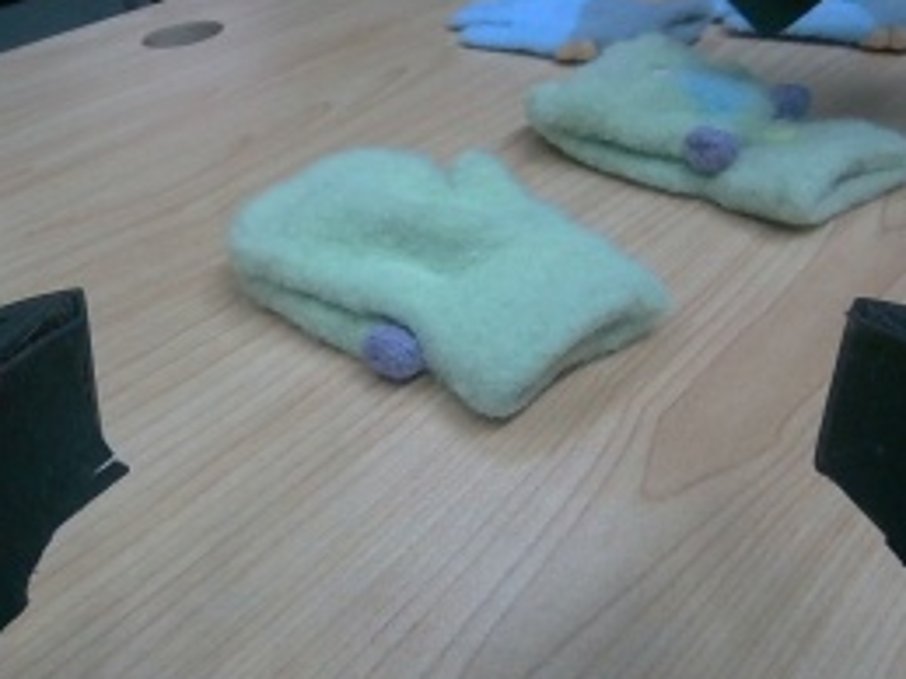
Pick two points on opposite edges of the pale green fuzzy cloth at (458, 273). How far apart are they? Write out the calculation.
Real size: about 10.5 cm
Edges: (280, 184), (612, 350)
Apparent size = sqrt((612 - 280)^2 + (350 - 184)^2) = 371 px
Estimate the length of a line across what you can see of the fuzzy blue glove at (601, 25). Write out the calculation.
Real size: about 12.3 cm
Edges: (456, 16), (701, 32)
Apparent size = sqrt((701 - 456)^2 + (32 - 16)^2) = 246 px
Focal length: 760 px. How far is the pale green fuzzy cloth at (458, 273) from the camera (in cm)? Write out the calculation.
Distance = focal length * real size / apparent size = 760 * 10.5 / 371 = 21.5 cm
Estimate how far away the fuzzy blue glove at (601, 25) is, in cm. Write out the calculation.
Distance = focal length * real size / apparent size = 760 * 12.3 / 246 = 38.0 cm
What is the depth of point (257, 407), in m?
0.188
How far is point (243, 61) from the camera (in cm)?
40.9
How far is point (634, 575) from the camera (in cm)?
14.1
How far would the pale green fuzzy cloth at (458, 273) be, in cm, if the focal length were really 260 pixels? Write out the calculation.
Distance = focal length * real size / apparent size = 260 * 10.5 / 371 = 7.4 cm
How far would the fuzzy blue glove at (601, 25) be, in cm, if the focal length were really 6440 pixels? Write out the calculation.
Distance = focal length * real size / apparent size = 6440 * 12.3 / 246 = 322.0 cm
